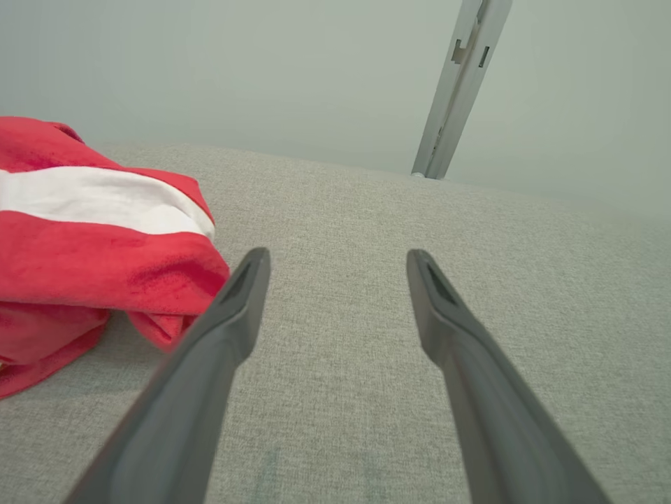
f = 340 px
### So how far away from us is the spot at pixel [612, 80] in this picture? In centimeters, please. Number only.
61.5

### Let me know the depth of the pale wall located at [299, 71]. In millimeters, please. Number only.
607

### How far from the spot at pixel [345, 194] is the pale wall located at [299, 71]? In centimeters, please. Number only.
37.6

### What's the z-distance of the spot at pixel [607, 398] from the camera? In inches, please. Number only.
8.5

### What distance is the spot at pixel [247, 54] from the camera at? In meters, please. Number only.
0.589

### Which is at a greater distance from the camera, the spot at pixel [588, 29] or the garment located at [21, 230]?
spot at pixel [588, 29]

